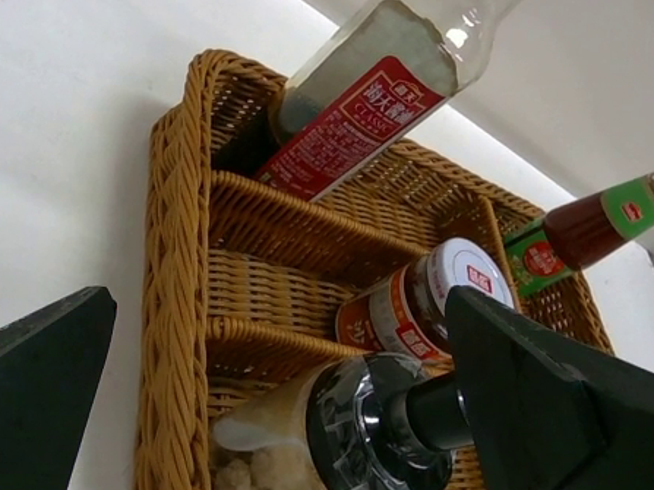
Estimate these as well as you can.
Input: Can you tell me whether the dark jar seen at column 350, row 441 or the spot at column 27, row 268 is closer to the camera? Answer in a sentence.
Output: The dark jar seen at column 350, row 441 is closest.
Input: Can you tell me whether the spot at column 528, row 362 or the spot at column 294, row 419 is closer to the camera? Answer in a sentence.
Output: The spot at column 528, row 362 is closest.
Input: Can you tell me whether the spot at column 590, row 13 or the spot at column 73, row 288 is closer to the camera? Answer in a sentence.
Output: The spot at column 73, row 288 is closest.
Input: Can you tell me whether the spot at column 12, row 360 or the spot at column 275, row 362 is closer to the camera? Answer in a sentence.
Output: The spot at column 12, row 360 is closest.
